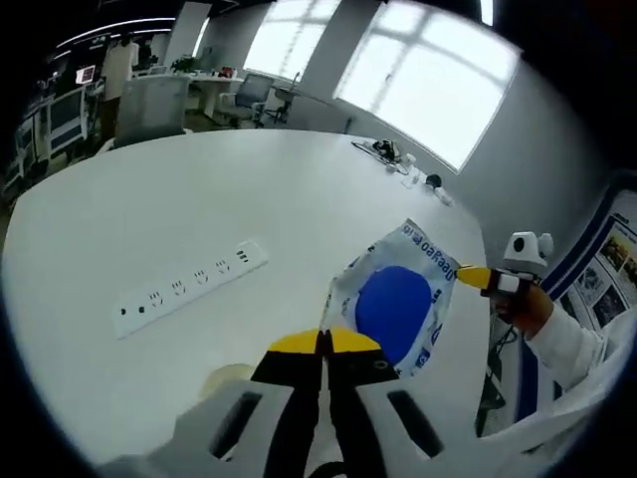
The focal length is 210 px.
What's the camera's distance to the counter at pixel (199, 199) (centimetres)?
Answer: 39.0 cm
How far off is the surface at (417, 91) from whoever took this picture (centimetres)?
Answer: 166.8 cm
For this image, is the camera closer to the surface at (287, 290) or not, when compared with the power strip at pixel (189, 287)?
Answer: No
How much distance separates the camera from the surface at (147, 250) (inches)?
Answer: 10.2 in
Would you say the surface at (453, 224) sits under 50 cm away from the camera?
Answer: No
